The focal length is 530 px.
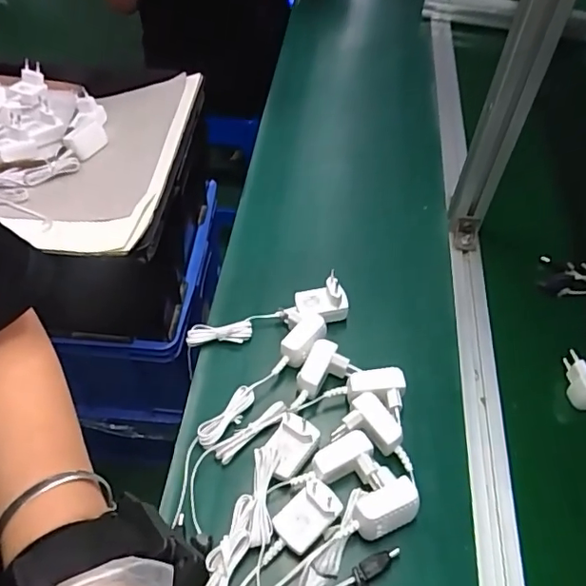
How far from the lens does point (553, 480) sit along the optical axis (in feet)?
2.04

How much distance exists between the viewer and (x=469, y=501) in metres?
0.52

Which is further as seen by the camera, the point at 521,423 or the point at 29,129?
the point at 29,129

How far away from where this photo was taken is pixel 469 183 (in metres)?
0.70

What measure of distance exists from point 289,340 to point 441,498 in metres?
0.23

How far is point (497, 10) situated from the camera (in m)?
1.14

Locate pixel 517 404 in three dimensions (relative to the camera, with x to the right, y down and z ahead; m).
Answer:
(0.272, 0.136, 0.641)

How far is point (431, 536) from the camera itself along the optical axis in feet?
1.63

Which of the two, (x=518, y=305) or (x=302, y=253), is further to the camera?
(x=302, y=253)

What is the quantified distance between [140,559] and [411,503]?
0.29m

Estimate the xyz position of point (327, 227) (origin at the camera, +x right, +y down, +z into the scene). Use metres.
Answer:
(0.059, -0.110, 0.893)

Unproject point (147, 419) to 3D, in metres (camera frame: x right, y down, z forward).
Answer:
(-0.300, 0.263, 1.094)

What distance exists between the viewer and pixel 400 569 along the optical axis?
0.48 m

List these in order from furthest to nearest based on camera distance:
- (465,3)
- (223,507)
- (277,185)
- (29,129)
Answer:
1. (465,3)
2. (277,185)
3. (29,129)
4. (223,507)

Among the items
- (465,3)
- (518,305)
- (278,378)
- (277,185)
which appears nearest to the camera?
(278,378)

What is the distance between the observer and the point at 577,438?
2.018ft

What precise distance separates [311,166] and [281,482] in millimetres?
610

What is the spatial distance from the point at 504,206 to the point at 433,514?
122.6cm

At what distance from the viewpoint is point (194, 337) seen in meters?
0.61

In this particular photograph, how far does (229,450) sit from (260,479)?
0.175 feet

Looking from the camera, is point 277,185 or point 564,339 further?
point 277,185

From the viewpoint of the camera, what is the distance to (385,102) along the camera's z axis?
93.8 cm

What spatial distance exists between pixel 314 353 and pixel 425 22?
95.4 centimetres
